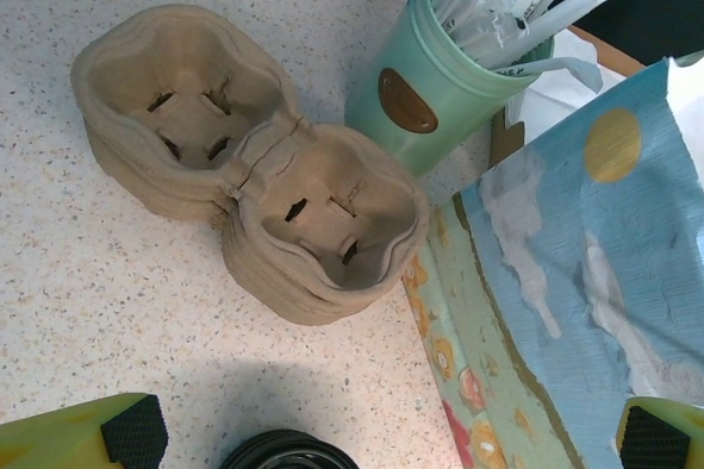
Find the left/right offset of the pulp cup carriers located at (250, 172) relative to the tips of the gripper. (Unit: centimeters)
left by 8.0 centimeters
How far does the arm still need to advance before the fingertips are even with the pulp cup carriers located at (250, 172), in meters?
roughly 0.190 meters
